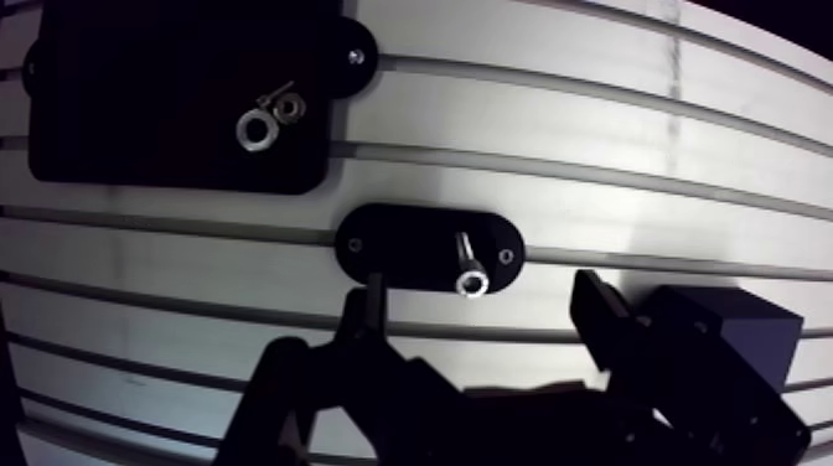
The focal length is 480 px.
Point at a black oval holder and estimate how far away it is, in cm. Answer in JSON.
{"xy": [403, 244], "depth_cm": 25.2}
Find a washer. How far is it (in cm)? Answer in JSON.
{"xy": [257, 128], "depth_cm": 24.7}
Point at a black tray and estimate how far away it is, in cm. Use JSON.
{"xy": [149, 88], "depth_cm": 24.1}
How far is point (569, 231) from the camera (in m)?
0.266
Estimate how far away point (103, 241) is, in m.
0.264
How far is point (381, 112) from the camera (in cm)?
25.4
